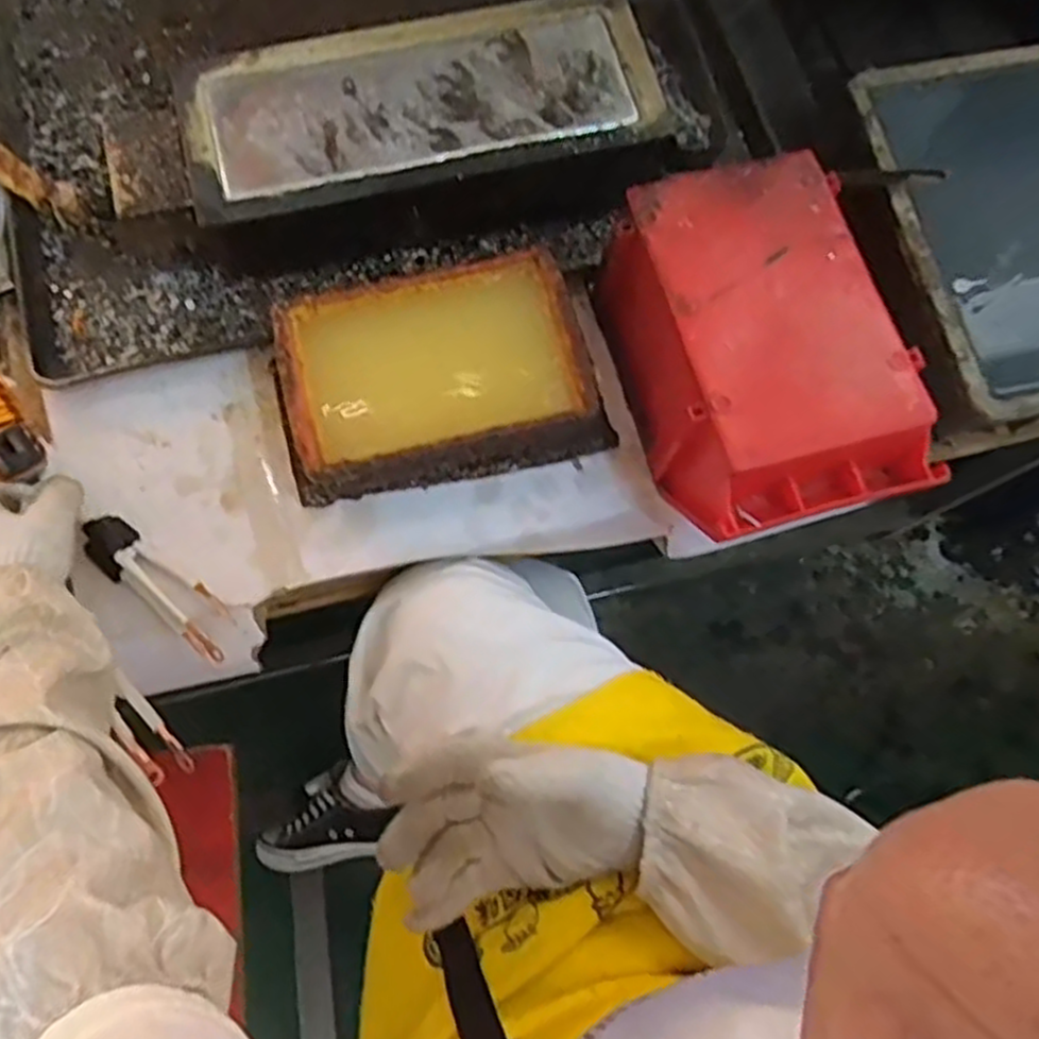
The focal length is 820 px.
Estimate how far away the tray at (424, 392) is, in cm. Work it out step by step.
Edge pixels: (282, 410), (587, 346)
Real size ≈ 21.7 cm
Size in pixels = sqrt((587 - 282)^2 + (410 - 346)^2) = 312 px
Distance = focal length * real size / size in pixels = 820 * 21.7 / 312 = 57.0 cm
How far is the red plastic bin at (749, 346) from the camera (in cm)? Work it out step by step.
Edge pixels: (700, 170), (807, 519)
Real size ≈ 24.4 cm
Size in pixels = sqrt((807 - 700)^2 + (519 - 170)^2) = 365 px
Distance = focal length * real size / size in pixels = 820 * 24.4 / 365 = 54.8 cm
